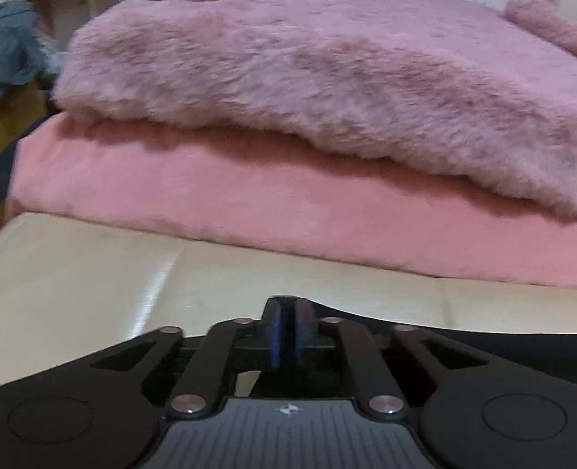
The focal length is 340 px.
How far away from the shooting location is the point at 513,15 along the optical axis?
1085mm

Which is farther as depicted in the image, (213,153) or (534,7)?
(534,7)

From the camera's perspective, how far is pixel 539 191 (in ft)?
0.730

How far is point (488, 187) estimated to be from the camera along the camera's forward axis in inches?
9.43

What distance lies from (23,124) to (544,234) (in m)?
1.185

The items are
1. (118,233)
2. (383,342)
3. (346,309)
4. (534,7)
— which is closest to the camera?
(383,342)

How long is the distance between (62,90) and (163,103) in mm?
137

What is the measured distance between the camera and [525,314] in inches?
7.77

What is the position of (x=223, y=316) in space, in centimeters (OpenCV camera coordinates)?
(-4.0, 5.1, 20.2)

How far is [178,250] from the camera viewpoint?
0.784ft

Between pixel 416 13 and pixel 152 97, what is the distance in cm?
75.8

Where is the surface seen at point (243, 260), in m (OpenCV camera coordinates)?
(-0.032, 0.018, 0.235)

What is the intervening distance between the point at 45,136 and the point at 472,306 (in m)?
0.449

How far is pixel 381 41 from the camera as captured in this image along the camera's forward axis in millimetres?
219

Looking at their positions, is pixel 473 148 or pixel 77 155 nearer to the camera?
pixel 473 148

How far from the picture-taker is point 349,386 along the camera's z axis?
7.1cm

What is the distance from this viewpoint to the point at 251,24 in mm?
224

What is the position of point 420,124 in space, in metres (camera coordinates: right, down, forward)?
(0.095, -0.079, 0.219)

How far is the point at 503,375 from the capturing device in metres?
0.062

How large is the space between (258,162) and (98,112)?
0.170 m

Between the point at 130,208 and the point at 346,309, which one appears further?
the point at 130,208

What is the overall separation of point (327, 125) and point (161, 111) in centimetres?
13.2

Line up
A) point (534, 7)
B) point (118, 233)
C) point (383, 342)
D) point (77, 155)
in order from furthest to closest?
point (534, 7) → point (77, 155) → point (118, 233) → point (383, 342)
